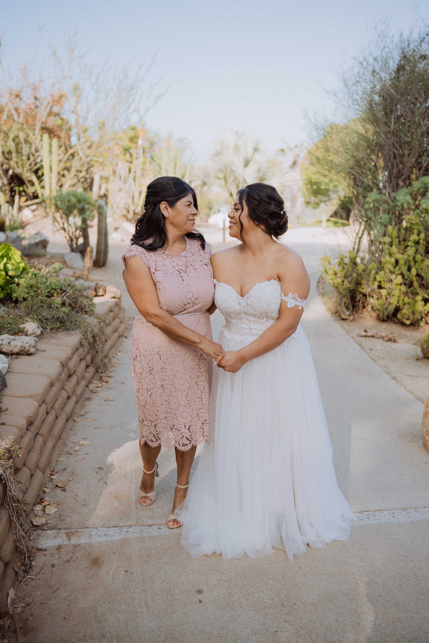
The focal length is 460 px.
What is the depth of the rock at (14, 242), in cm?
809.4
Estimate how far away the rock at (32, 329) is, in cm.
442.6
